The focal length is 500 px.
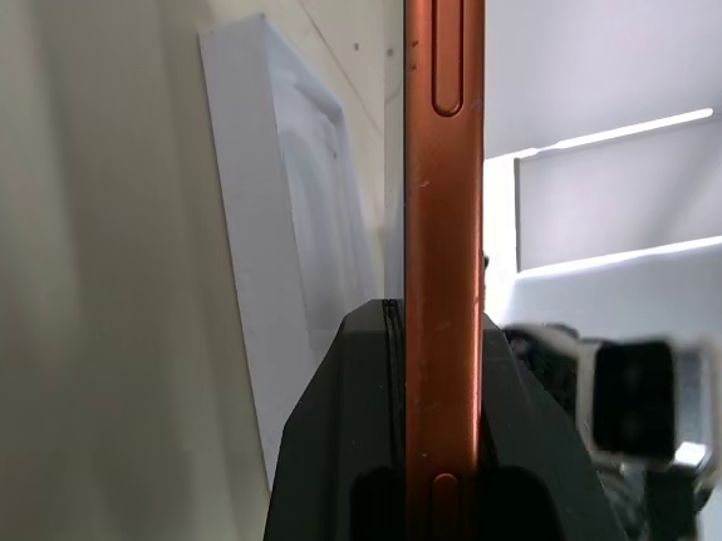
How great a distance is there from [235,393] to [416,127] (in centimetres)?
11.1

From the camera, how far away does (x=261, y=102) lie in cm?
16.9

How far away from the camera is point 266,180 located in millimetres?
168

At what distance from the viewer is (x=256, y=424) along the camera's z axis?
15.6cm

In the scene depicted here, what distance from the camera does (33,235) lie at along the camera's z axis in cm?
9.0

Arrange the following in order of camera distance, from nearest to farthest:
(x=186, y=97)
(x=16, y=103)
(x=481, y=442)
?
(x=481, y=442)
(x=16, y=103)
(x=186, y=97)

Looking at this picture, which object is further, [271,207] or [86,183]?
[271,207]

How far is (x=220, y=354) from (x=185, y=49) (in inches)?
3.65

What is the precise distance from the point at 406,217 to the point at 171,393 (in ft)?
0.276

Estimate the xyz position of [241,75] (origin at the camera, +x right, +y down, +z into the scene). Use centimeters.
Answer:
(-4.0, -6.5, 16.6)

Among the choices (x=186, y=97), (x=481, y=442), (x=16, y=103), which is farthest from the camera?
(x=186, y=97)

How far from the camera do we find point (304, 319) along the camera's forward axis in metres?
0.173

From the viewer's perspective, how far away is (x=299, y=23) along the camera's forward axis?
0.875 ft

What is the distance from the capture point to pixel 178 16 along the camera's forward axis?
0.149 meters

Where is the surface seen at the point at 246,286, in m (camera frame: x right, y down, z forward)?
(-0.037, 0.005, 0.160)

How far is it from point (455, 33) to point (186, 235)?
0.099 meters

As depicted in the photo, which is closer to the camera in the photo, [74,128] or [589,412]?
[74,128]

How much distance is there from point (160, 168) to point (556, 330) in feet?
0.555

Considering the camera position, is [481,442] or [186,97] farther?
[186,97]

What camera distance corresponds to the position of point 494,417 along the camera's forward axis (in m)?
0.065

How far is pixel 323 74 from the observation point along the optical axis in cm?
29.1

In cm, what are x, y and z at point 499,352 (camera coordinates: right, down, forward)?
(2.1, 1.2, 7.5)

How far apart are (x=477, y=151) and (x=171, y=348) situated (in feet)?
0.302
